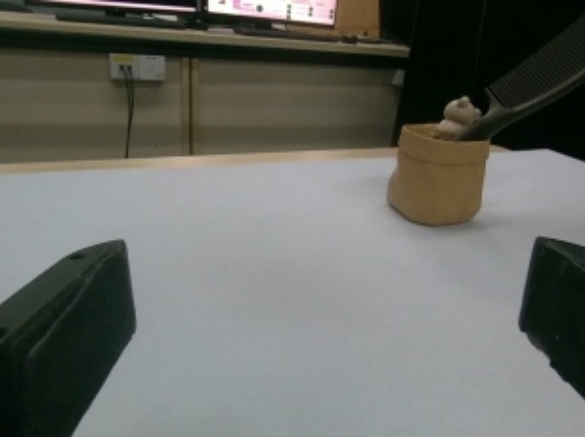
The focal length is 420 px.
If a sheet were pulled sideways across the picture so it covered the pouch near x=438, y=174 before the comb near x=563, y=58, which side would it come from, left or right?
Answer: Left
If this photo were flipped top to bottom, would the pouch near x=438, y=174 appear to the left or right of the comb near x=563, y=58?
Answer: Left
